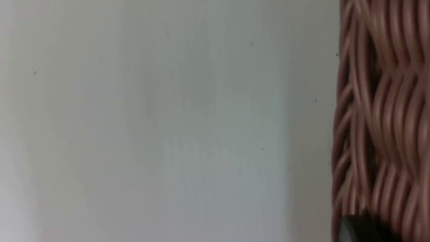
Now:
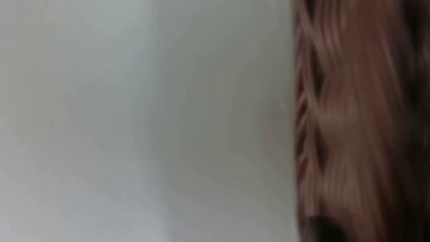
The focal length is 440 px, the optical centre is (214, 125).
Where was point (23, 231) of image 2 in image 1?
out of view
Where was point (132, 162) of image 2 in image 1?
out of view
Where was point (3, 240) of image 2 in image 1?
out of view
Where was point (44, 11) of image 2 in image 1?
out of view
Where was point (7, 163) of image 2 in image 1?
out of view
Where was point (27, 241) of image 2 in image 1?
out of view
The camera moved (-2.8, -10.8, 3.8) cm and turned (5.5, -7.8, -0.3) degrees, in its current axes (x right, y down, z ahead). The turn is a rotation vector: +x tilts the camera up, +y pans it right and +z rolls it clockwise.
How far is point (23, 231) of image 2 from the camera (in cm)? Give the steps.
Same point in image 1: out of view, so can't triangulate
Estimated depth: about 15.4 cm
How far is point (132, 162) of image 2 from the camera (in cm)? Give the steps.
Same point in image 1: out of view, so can't triangulate
Estimated depth: about 16.3 cm
